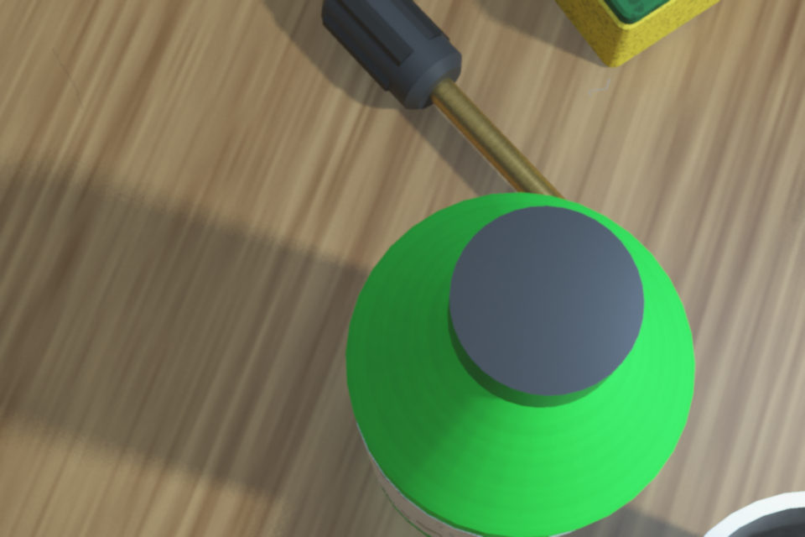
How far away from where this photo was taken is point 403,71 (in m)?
0.354

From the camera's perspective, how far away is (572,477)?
0.217 meters

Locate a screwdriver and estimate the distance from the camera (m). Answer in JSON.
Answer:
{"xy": [424, 75], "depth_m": 0.352}

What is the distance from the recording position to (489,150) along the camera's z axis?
0.354m

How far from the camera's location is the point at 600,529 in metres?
0.342

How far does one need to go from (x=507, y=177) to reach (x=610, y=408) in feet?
0.500

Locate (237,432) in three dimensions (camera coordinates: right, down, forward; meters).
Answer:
(-0.047, 0.047, 0.350)

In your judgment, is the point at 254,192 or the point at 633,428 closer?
the point at 633,428

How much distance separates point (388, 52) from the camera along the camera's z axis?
0.354 meters

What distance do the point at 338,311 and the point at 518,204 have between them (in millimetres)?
131

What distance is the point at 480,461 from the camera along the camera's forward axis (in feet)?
0.705

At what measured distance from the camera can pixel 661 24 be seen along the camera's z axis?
1.192ft

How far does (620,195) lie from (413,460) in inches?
6.53

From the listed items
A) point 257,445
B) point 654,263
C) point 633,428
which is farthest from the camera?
point 257,445

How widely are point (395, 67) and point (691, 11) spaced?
3.67 inches

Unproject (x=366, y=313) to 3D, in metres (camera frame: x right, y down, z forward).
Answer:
(-0.007, 0.009, 0.234)

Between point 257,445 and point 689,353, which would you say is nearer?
point 689,353

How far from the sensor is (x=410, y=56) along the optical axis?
0.353 m
